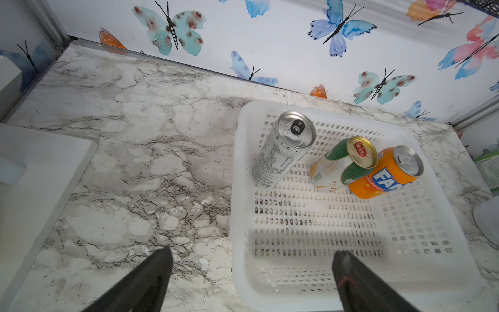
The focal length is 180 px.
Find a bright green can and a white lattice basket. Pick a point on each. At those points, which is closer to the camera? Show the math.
Bright green can: at (350, 160), depth ≈ 26.4 cm
White lattice basket: at (291, 223), depth ≈ 31.9 cm
Comparison: 26.4 < 31.9
Closer: bright green can
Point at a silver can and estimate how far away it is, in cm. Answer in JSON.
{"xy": [290, 140], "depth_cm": 21.2}
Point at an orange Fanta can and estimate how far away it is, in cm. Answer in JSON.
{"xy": [397, 170], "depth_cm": 27.4}
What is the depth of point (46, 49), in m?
0.40
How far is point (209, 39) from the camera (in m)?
0.40
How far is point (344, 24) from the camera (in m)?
0.37
